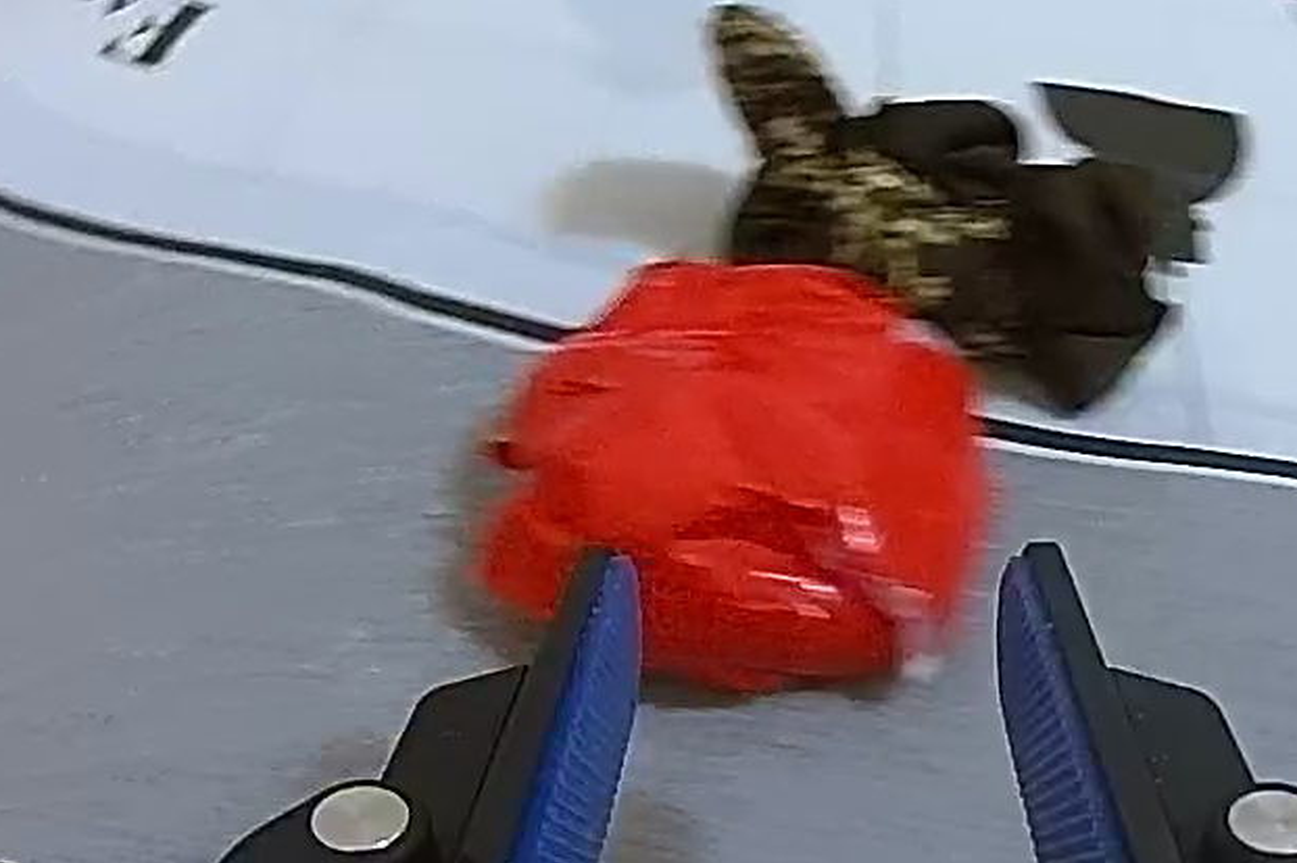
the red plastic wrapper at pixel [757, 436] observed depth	17.6 cm
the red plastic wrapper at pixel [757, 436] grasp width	7.4 cm
